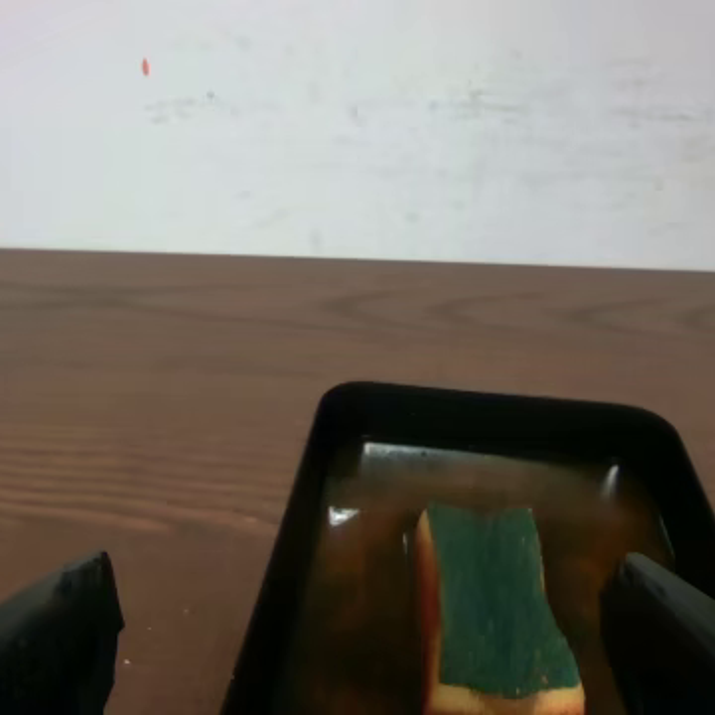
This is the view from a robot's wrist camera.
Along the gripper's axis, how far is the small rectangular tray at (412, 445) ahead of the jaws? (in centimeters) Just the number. 23.8
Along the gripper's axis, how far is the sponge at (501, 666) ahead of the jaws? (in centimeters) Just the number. 8.5
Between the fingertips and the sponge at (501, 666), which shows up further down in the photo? the sponge at (501, 666)
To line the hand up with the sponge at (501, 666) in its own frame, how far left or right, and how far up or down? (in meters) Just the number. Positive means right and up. 0.050, -0.124
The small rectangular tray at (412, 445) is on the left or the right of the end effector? right
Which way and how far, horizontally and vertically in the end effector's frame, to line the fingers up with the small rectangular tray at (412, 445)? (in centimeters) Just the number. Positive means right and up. 2.8, -13.5
